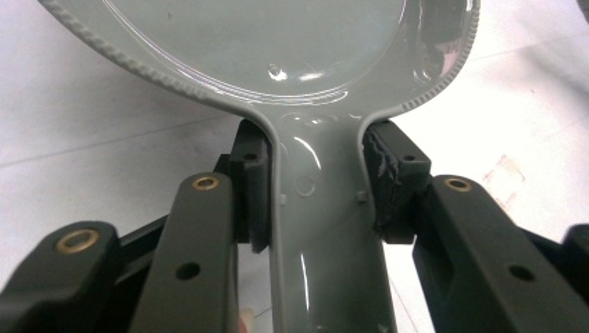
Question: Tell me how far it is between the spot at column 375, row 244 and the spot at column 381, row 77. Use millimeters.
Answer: 75 millimeters

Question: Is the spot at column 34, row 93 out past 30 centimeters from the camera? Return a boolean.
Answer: false

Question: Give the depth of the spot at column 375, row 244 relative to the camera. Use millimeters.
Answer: 86 millimeters

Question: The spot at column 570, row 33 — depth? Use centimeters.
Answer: 39 centimeters

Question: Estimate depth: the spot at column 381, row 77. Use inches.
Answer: 5 inches

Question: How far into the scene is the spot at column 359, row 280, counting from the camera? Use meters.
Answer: 0.08 meters

